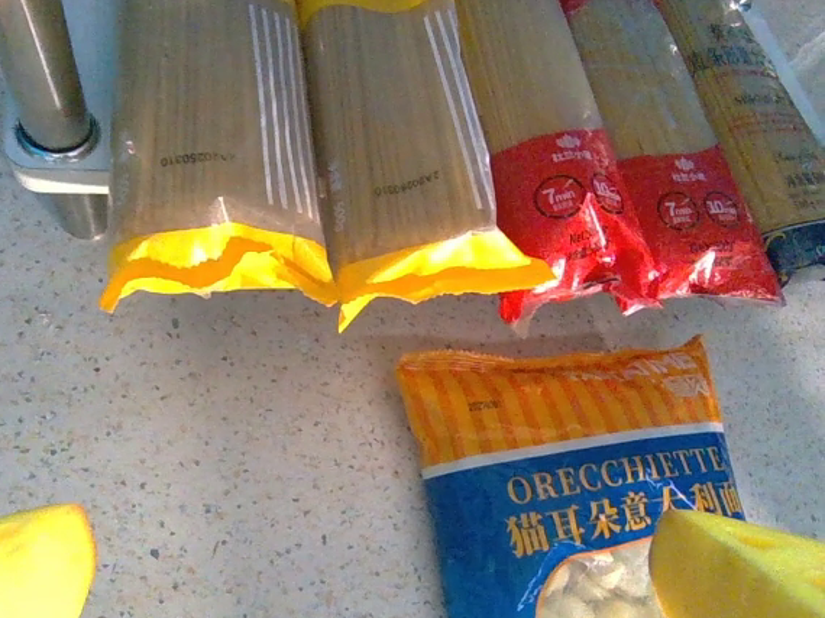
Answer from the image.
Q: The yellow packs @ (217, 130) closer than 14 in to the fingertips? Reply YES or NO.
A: YES
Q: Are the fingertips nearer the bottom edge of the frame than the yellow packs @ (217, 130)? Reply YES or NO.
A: YES
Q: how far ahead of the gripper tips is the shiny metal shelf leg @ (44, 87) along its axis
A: 14.0 cm
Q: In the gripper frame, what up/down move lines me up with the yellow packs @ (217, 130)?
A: 4.5 cm up
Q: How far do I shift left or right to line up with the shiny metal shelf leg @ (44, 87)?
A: 11.3 cm left
